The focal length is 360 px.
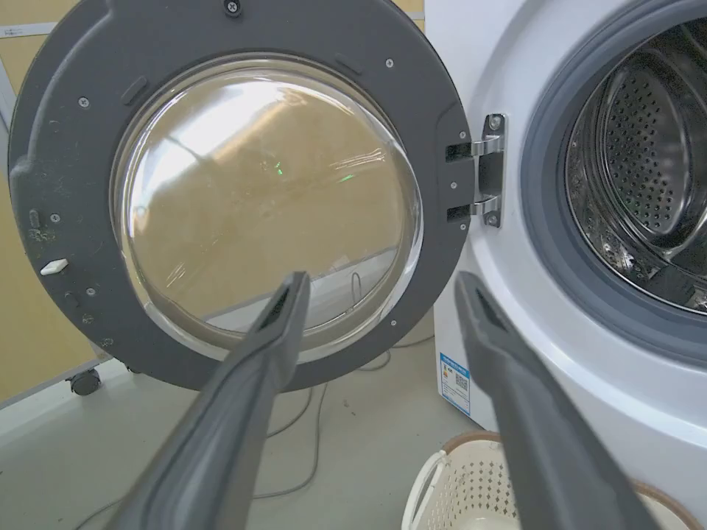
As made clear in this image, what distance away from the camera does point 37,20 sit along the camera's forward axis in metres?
0.602

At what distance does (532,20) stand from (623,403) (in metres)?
0.433

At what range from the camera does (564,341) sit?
0.441m

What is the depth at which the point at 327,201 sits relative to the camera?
1.197 ft

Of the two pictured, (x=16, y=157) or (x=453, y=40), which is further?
(x=453, y=40)

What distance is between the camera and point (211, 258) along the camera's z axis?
362mm

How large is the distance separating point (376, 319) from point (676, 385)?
0.321 metres

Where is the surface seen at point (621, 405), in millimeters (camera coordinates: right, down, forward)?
(309, 164, 389)

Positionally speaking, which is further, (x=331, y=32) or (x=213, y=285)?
(x=213, y=285)

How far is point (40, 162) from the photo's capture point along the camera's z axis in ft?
1.026

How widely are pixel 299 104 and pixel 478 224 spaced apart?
0.943 ft

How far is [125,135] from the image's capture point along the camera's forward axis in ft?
1.050

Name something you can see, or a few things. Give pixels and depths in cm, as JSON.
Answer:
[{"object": "door", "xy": [53, 147], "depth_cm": 31.0}, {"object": "drum", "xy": [702, 169], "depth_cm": 53.5}]

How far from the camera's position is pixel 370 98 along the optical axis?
1.170ft

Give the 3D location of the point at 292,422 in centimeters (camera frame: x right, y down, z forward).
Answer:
(-12.4, 32.5, 75.0)

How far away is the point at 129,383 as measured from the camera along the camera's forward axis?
0.920m

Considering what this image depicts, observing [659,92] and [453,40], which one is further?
[659,92]

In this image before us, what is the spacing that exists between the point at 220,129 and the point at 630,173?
0.714 m
